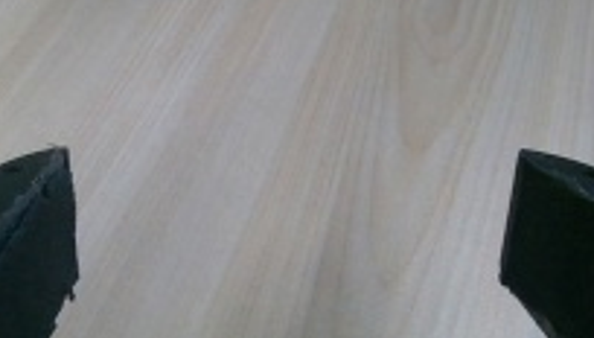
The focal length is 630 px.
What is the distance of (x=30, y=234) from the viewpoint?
0.078 metres

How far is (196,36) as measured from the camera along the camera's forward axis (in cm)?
20.2

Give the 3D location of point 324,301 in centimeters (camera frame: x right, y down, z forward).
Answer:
(0.6, 3.3, 16.0)

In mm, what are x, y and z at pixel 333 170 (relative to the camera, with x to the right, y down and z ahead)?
(10, 0, 181)

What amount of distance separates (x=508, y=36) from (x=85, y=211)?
0.150 metres

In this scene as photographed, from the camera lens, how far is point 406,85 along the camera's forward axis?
0.202 meters

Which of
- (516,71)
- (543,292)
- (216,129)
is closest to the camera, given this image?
(543,292)

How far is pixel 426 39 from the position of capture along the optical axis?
21.4 cm

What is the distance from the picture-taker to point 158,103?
18.5 centimetres

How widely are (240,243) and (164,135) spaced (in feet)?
0.132

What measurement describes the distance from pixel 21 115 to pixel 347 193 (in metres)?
0.096

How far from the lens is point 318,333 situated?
155 millimetres

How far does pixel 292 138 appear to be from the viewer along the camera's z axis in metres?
0.185

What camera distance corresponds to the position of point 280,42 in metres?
0.205

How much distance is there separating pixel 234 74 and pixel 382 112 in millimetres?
47

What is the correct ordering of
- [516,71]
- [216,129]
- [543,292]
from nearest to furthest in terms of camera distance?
[543,292], [216,129], [516,71]

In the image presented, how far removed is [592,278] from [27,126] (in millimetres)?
148

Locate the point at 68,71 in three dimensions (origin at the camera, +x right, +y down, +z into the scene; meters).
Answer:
(-0.070, -0.030, 0.188)

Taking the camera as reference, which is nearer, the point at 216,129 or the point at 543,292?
the point at 543,292

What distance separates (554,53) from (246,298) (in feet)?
0.445

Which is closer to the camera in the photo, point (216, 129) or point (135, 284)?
point (135, 284)

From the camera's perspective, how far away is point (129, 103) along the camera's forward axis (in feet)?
0.604

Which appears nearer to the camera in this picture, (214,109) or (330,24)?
(214,109)
